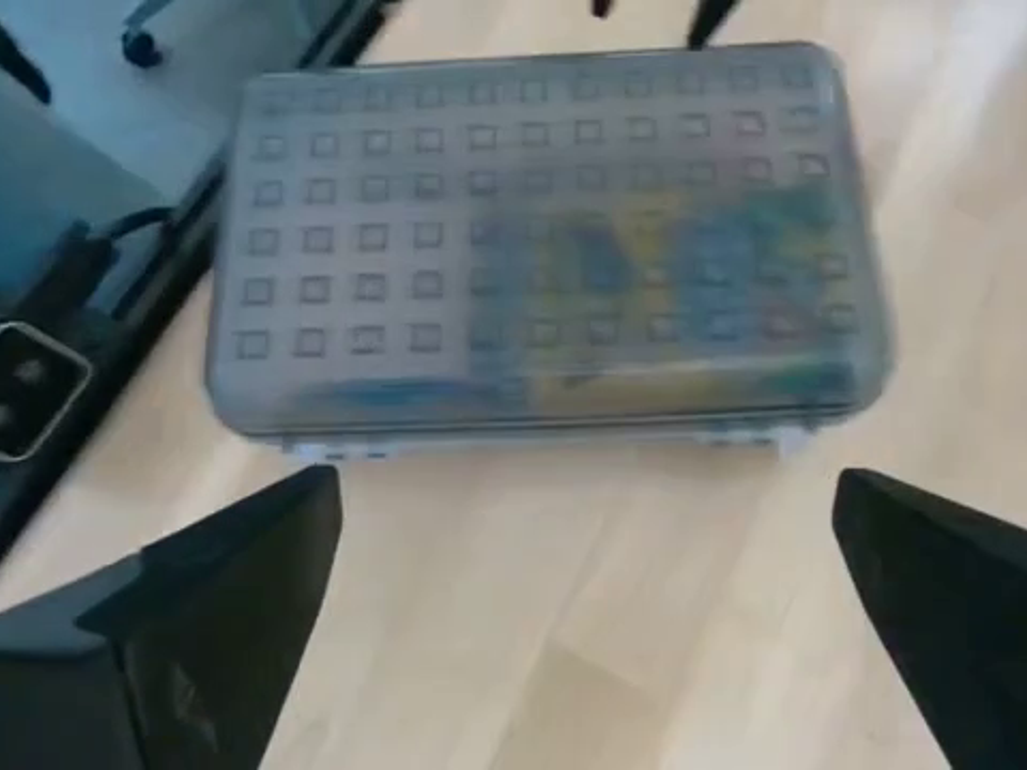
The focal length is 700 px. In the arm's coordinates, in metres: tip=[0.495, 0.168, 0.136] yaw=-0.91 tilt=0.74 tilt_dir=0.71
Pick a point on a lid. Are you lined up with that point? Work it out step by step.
Lid: pixel (548, 242)
Where the gripper would land, going straight down: (569, 592)
Error right in the image ≈ -0.005 m
Error up in the image ≈ 0.095 m
Image right, in the arm's axes = (cos(yaw), sin(yaw)) = (cos(-0.91), sin(-0.91)) = (0.614, -0.790)
Image up, in the arm's axes = (-sin(yaw), cos(yaw)) = (0.790, 0.614)
Move = error right · image right + error up · image up = -0.005 · (0.614, -0.790) + 0.095 · (0.790, 0.614) = (0.072, 0.062) m
Target = tip + move = (0.495, 0.168) + (0.072, 0.062) = (0.567, 0.230) m
Distance to move = √(0.072² + 0.062²) = 0.095 m
Lined up (within 0.02 m)? 0.095 ≥ 0.02, so no
